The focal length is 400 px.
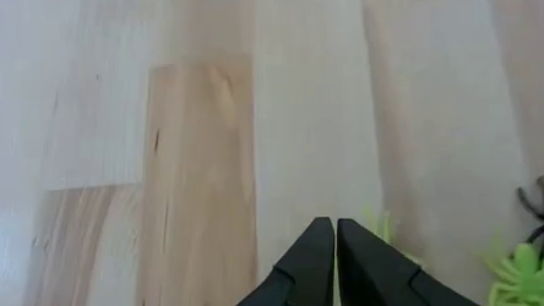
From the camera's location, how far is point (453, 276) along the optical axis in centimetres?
11.6

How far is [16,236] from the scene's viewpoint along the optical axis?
155 millimetres

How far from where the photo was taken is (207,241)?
0.449 ft

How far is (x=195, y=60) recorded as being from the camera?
0.161 m

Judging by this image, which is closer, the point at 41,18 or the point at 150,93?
the point at 150,93

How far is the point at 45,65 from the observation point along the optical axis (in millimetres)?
178

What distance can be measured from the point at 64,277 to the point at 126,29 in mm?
102

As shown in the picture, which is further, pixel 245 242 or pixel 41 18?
pixel 41 18

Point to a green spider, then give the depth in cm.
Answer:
(540, 273), 10.7 cm

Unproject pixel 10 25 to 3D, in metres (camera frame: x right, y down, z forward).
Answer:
(-0.119, -0.058, 0.190)

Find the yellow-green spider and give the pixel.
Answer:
(385, 227)

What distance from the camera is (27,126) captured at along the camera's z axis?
17.0 centimetres

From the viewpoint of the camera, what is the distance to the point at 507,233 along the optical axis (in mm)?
116

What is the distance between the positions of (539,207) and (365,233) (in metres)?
0.064

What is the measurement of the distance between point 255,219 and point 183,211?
1.06 inches

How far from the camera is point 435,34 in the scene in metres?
0.141

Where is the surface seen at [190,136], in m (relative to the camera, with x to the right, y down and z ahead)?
(-0.030, -0.006, 0.151)

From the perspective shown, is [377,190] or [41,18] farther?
[41,18]

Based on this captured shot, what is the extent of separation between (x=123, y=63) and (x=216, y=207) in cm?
7.6
